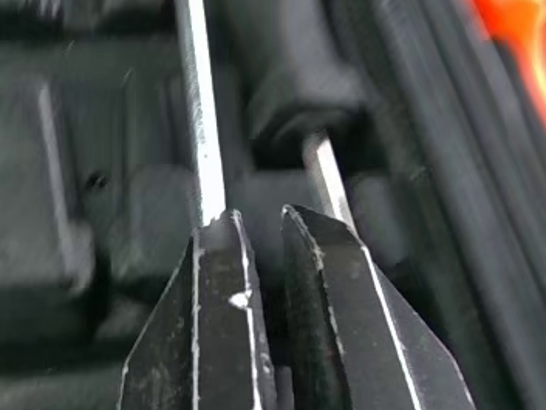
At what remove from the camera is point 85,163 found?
4.36 inches

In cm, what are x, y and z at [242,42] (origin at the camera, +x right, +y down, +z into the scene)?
(-0.6, -3.3, 12.1)

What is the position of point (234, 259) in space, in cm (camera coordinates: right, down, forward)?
(-0.5, 0.7, 7.6)

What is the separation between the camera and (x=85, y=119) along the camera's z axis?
11.4 cm

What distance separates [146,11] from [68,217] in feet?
0.18

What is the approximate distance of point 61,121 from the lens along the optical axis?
0.353 ft

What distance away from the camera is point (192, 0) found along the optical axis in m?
0.12

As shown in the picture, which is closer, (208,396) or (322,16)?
(208,396)

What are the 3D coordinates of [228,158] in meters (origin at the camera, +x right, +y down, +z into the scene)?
(-0.008, -0.009, 0.113)

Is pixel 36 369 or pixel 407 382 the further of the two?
pixel 36 369

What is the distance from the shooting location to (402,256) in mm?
107

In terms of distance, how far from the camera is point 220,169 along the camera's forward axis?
11.0cm

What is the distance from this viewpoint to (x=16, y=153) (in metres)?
0.10

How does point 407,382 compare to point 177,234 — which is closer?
point 407,382

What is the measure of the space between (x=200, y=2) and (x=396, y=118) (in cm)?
4.7

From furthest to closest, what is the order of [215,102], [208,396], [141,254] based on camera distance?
[215,102] > [141,254] > [208,396]

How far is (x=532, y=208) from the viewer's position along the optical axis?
0.348ft

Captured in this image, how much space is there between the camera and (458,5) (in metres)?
0.12

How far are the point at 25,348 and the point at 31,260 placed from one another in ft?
0.05

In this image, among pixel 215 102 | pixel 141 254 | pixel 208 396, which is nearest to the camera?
pixel 208 396

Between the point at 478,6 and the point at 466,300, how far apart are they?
0.219 feet

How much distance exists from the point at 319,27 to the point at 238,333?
7.6 centimetres
